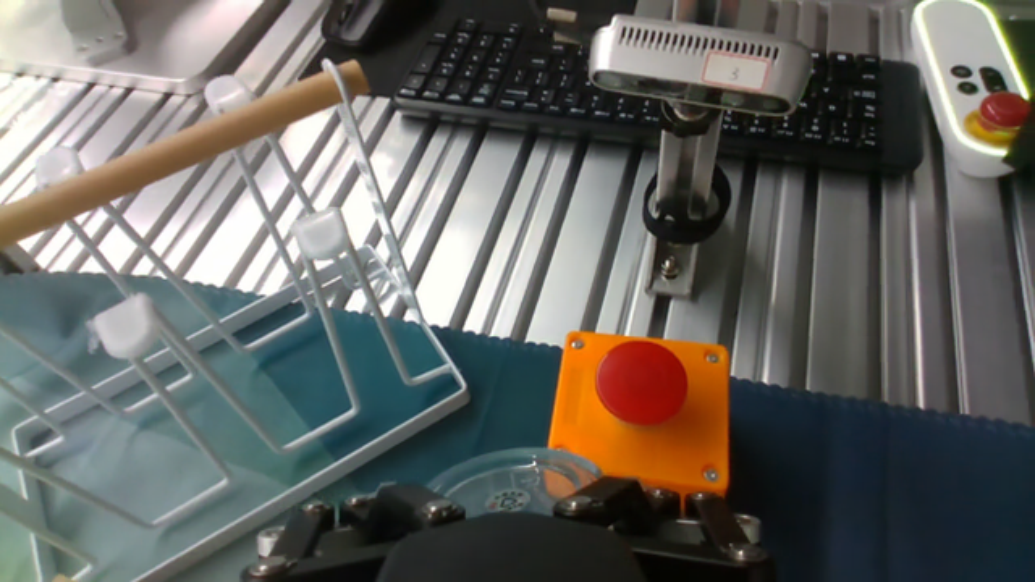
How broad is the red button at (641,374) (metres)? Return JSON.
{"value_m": 0.038}
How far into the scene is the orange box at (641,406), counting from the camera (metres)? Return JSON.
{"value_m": 0.310}
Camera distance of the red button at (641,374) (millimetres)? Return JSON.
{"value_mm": 318}
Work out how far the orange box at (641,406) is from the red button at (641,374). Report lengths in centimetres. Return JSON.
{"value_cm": 1.5}
